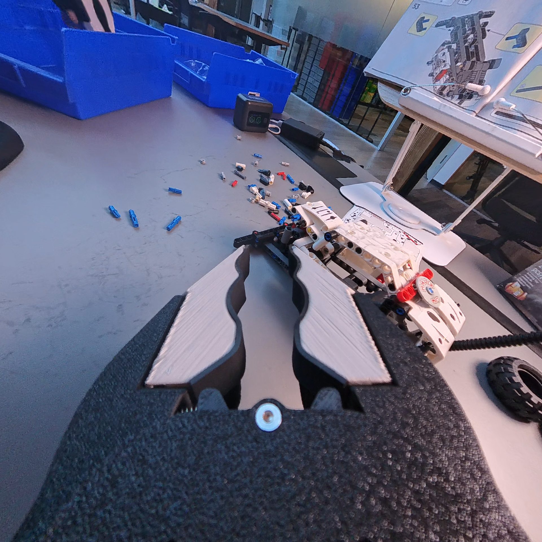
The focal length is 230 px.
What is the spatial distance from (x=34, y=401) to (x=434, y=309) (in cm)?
25.7

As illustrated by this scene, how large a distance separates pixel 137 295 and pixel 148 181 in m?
0.177

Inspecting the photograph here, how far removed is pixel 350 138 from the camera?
3663mm

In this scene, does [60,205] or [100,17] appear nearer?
[60,205]

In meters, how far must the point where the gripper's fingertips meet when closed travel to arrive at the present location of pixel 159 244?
0.135

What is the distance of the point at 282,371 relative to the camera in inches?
6.99

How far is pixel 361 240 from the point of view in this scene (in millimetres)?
179

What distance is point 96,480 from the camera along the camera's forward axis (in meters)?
0.043

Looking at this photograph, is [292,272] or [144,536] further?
[292,272]

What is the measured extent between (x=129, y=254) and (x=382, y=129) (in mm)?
5382

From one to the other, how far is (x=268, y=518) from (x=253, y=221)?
0.923 feet

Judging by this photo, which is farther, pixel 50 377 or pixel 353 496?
pixel 50 377

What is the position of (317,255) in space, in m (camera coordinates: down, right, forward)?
(-0.013, 0.041, 0.202)

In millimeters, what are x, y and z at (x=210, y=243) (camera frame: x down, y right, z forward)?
(-30, -66, 249)

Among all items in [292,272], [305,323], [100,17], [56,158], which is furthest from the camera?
[100,17]

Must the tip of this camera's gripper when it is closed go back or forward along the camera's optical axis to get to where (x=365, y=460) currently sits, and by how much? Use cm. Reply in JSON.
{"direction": "back", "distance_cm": 10.7}

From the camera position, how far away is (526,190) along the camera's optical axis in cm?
163.3

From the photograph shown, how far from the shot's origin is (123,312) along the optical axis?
17.4 centimetres

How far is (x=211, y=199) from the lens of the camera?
0.303 m

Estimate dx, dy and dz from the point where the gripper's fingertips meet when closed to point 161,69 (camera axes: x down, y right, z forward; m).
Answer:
(-0.386, -0.218, 0.300)

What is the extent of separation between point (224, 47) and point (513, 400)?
3.122 ft

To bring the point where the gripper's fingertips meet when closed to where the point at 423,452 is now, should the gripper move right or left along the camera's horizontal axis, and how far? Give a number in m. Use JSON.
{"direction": "right", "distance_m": 0.031}

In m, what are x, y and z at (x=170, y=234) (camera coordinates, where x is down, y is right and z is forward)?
(-0.039, -0.107, 0.241)

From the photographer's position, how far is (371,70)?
372mm

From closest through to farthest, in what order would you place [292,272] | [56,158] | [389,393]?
[389,393] → [292,272] → [56,158]

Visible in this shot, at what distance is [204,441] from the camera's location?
4.8cm

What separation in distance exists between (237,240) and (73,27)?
48.8cm
